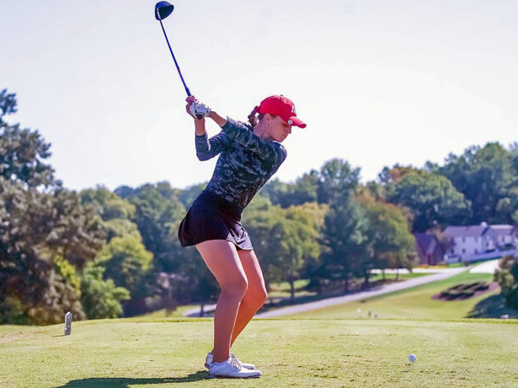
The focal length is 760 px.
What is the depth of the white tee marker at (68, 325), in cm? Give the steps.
Edge pixels: (68, 311), (67, 335)
Real size across the line of sight ≈ 35.7 cm
Size in pixels = √((68 - 67)² + (335 - 311)²) = 24 px
Depth = focal length × real size / size in pixels = 760 × 35.7 / 24 = 1130.5 cm
